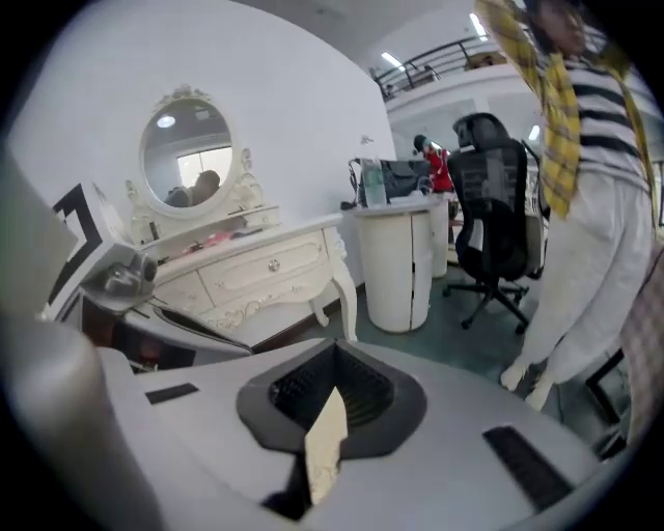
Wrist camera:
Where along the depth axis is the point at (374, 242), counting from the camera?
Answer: Roughly 76 cm
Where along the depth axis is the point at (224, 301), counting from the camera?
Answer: Roughly 39 cm
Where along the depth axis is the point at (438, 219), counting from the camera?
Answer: Roughly 118 cm
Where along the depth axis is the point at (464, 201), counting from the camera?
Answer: Roughly 72 cm
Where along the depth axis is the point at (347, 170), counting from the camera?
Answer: Roughly 105 cm
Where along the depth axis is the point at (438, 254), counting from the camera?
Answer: Roughly 130 cm
